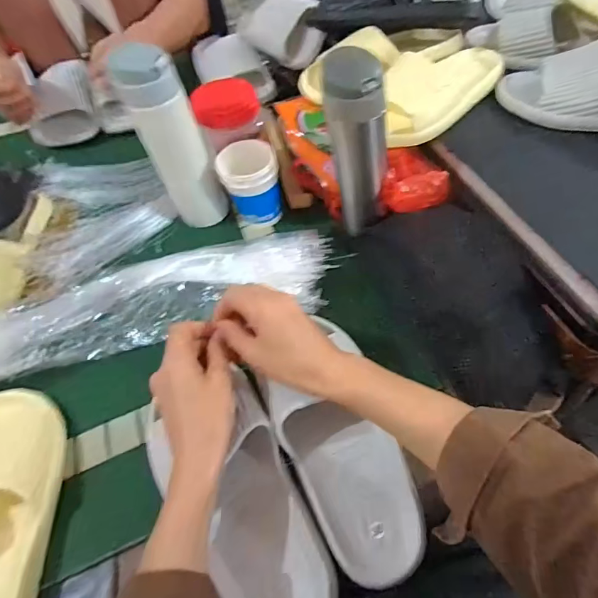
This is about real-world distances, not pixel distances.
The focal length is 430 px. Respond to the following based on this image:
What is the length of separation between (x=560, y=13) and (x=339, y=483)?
635mm

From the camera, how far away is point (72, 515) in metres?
0.444

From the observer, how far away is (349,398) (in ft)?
1.142

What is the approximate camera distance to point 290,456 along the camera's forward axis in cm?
40.1

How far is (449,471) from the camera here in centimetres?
30.3

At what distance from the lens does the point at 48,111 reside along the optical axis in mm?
786

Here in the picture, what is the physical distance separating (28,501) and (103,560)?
0.272 feet

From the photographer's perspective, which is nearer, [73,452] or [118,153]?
[73,452]

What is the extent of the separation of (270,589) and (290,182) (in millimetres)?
494

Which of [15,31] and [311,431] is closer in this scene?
[311,431]

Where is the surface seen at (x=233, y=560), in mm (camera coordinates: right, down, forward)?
(-49, 212, 378)

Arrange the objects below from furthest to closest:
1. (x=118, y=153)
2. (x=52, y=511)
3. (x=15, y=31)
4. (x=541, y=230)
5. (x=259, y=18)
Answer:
(x=15, y=31), (x=118, y=153), (x=259, y=18), (x=541, y=230), (x=52, y=511)

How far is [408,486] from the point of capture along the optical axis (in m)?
0.378

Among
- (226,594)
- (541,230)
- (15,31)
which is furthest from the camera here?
(15,31)

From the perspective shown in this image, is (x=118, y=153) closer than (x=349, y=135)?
No

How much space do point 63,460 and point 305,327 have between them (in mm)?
282

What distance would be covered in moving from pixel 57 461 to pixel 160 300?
191mm

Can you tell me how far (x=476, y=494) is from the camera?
0.289 m

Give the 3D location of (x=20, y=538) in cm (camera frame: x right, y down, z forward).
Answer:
(-22.8, 20.0, 41.7)

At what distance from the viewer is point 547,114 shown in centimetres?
48.6

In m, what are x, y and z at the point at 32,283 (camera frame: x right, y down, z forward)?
(-0.341, -0.023, 0.629)

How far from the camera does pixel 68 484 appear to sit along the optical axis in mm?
456

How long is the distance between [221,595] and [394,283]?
320 mm
